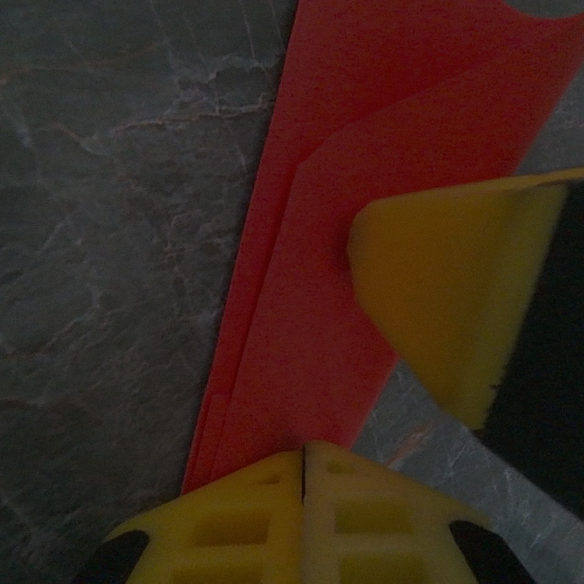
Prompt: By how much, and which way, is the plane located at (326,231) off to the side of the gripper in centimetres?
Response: right 0.2

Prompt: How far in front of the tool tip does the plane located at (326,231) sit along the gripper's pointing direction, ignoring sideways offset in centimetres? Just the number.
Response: 1.6

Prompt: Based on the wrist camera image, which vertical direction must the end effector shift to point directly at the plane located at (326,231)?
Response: up

